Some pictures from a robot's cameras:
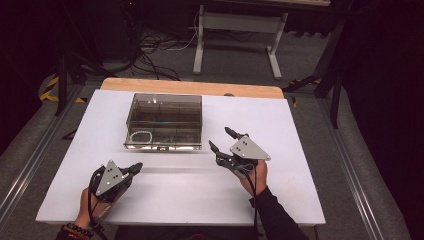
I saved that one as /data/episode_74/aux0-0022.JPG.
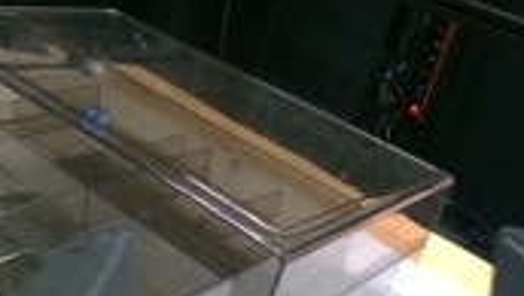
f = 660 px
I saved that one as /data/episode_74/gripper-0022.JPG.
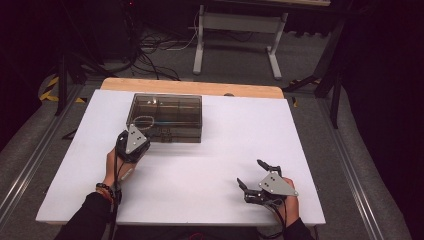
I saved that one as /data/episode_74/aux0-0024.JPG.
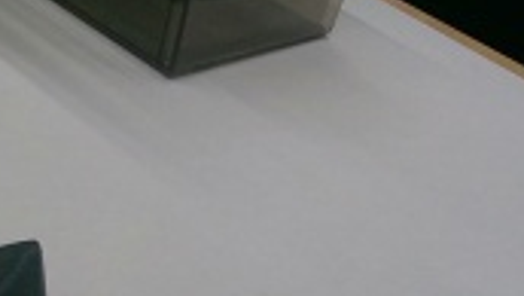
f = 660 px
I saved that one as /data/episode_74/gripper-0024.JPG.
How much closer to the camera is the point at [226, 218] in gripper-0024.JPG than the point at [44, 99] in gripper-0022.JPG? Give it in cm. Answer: 3.8 cm
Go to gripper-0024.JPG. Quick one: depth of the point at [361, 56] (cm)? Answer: 38.0 cm
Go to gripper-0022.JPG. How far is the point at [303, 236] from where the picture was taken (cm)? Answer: 20.3 cm
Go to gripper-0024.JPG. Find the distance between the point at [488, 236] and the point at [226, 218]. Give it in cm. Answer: 10.8 cm
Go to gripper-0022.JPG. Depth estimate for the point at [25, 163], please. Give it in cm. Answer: 26.1 cm
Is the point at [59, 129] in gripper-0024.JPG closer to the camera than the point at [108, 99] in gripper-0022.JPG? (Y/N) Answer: Y
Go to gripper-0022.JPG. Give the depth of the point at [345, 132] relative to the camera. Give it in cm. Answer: 31.5 cm
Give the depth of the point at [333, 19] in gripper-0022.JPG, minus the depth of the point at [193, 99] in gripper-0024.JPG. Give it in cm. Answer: 126.3 cm
